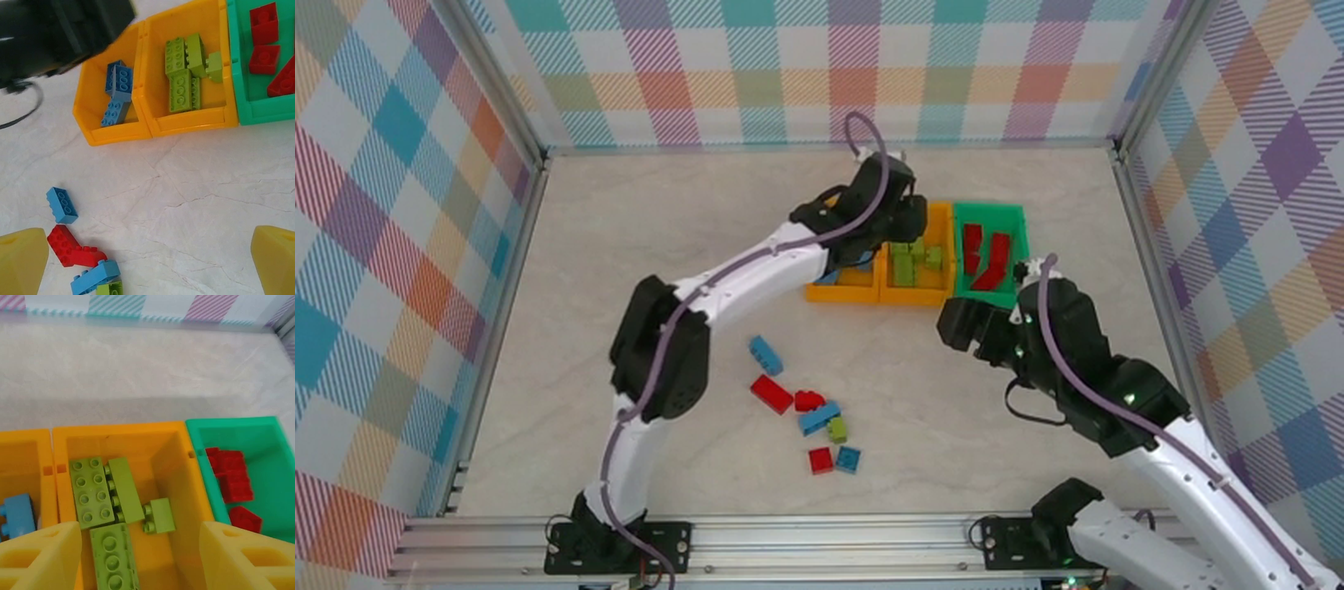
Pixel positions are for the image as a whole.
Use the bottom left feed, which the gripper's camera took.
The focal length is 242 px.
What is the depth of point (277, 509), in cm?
26.8
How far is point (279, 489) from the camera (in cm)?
26.4
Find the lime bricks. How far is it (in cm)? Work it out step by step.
Location: (92, 492)
Edges: (84, 458), (97, 525)
Size in pixels = √((97 − 84)² + (525 − 458)²) = 68 px
Real size ≈ 6.2 cm
Depth = focal length × real size ÷ size in pixels = 242 × 6.2 ÷ 68 = 22.1 cm
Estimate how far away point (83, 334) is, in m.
0.336
